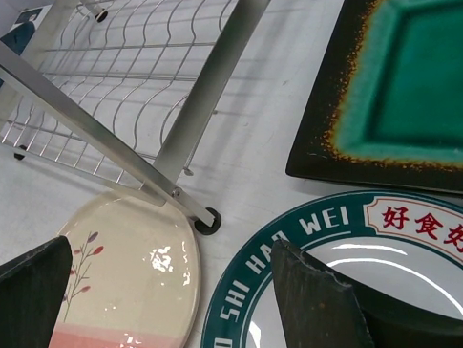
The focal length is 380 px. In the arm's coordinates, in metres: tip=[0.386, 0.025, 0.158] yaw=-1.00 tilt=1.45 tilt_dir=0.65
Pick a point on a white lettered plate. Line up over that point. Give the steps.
White lettered plate: pixel (418, 248)
Going straight down, the gripper lands at: (287, 321)
Gap right in the picture ≈ 0.088 m
Gap up in the picture ≈ 0.030 m
Picture right, in the arm's axes = (cos(yaw), sin(yaw)) = (cos(-1.00), sin(-1.00)) = (0.540, -0.841)
Picture up, in the arm's axes = (-sin(yaw), cos(yaw)) = (0.841, 0.540)
Move = gap right × picture right + gap up × picture up = 0.088 × (0.540, -0.841) + 0.030 × (0.841, 0.540) = (0.073, -0.058) m
Goal = tip + move = (0.386, 0.025) + (0.073, -0.058) = (0.459, -0.033) m
Distance to move = √(0.073² + (-0.058)²) = 0.093 m
Lined up before moving (within 0.02 m)? 0.093 ≥ 0.02, so no
